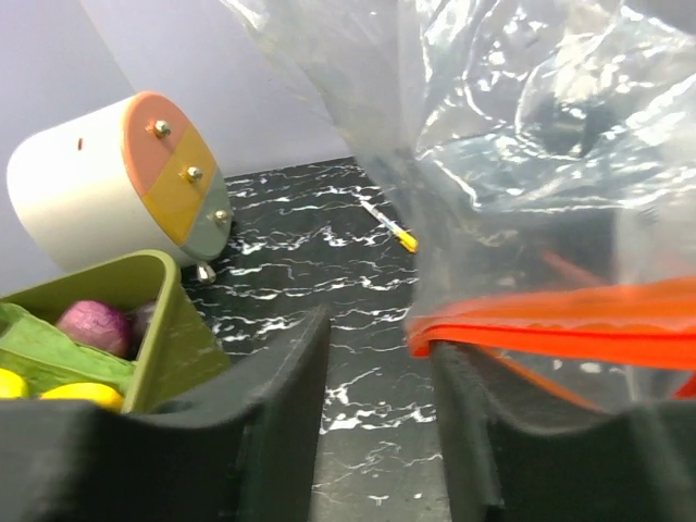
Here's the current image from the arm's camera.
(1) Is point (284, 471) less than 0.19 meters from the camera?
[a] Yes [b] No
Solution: a
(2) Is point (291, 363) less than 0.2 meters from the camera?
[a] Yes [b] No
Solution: a
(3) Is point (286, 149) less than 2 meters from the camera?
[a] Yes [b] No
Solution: a
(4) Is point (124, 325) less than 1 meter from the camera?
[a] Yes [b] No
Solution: a
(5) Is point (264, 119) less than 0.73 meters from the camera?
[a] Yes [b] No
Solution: b
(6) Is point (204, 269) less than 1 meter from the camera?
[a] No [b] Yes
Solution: b
